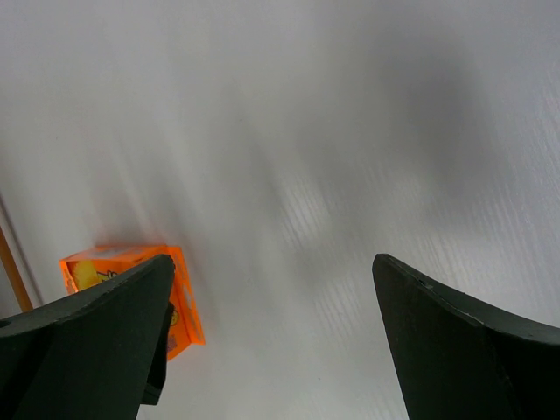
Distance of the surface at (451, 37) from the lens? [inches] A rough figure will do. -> 7 in
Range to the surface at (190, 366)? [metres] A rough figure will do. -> 0.35 m
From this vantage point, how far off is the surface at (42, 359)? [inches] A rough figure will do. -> 3 in
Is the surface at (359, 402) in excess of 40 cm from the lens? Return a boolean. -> false
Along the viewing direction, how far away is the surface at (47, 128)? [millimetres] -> 385 mm
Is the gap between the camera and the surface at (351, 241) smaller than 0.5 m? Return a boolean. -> true
